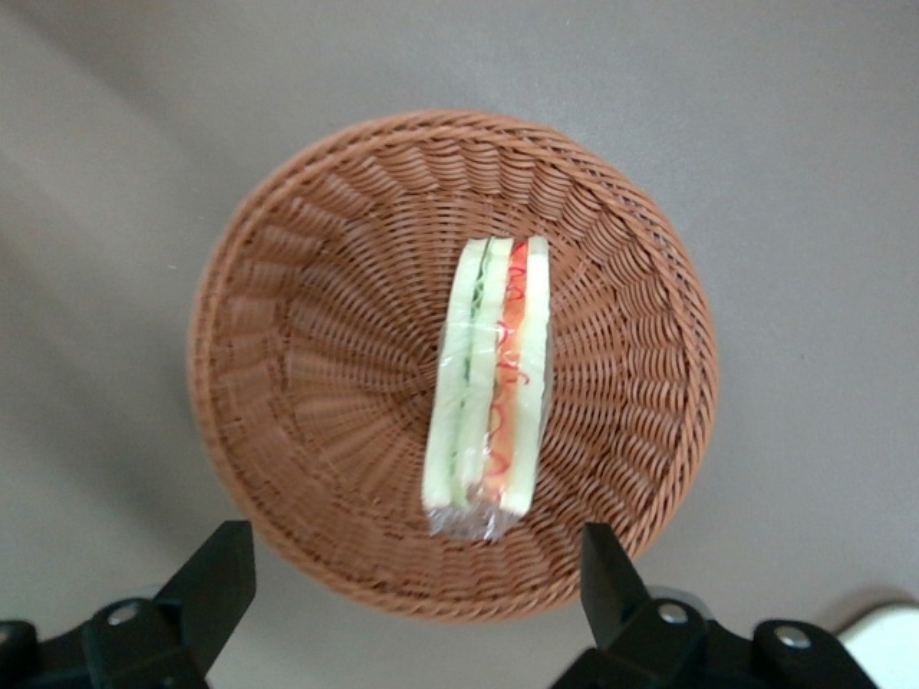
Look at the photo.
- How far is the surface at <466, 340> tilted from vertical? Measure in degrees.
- ~46°.
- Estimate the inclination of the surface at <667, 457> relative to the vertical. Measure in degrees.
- ~29°.
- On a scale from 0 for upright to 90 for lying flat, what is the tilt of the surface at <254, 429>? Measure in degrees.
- ~34°.
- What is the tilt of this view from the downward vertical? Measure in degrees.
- ~13°.
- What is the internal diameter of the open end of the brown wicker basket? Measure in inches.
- ~10.8 inches.
